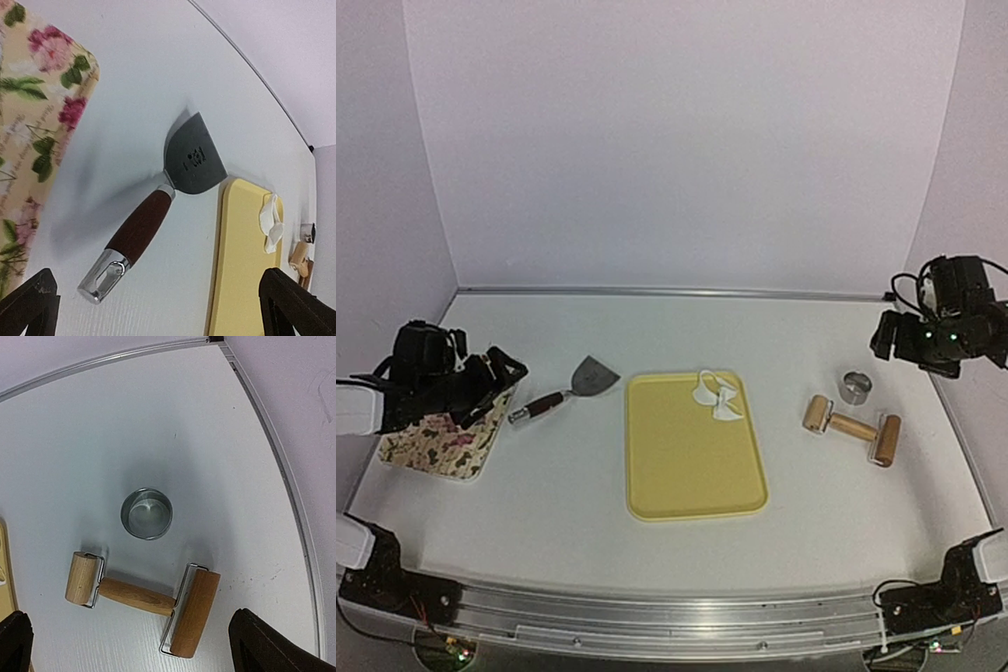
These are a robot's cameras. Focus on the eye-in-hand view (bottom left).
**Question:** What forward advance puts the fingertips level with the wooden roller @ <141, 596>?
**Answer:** 123 mm

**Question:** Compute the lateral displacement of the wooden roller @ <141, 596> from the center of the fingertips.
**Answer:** right: 8 mm

